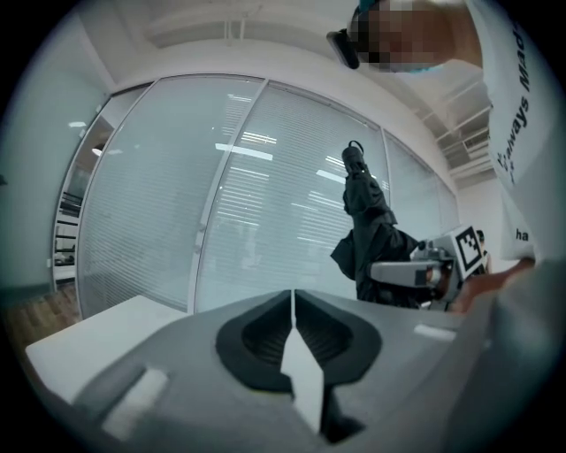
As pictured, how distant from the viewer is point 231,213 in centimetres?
60.9

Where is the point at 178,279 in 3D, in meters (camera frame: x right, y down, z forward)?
(-0.505, 0.249, 0.507)

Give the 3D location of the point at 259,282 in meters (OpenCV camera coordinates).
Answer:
(-0.122, 0.269, 0.603)

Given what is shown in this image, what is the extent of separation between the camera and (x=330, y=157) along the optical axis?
77.5 cm

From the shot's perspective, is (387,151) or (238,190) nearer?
(238,190)

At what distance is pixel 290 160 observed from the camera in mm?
711

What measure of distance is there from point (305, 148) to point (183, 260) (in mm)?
902

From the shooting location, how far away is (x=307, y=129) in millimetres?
766

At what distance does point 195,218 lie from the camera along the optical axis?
22.07 inches

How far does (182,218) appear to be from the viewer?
546 millimetres

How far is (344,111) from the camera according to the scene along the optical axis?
878 millimetres

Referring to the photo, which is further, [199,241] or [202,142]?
[202,142]

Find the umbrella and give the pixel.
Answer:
(367,221)

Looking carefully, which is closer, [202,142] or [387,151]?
[202,142]

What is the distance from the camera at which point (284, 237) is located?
655 millimetres

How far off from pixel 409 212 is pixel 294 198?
1.041 m

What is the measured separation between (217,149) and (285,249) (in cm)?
64.6

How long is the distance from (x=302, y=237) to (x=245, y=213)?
306 millimetres
